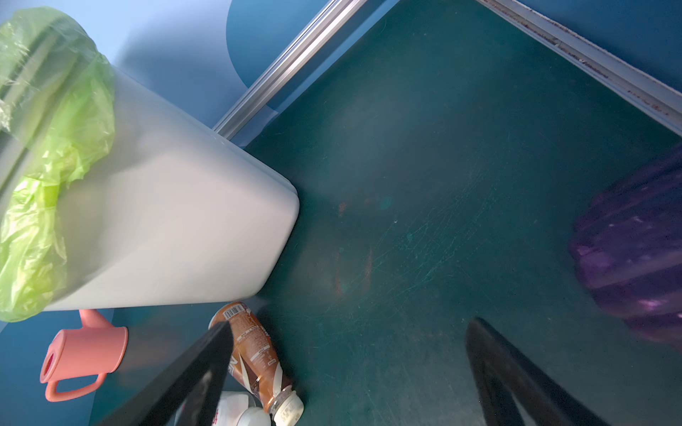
Work out where to send the fingers, relative to themselves, to reach the brown bottle at [254, 361]. Answer in cm.
Answer:
10.5 cm left; 21.4 cm down; 11.5 cm forward
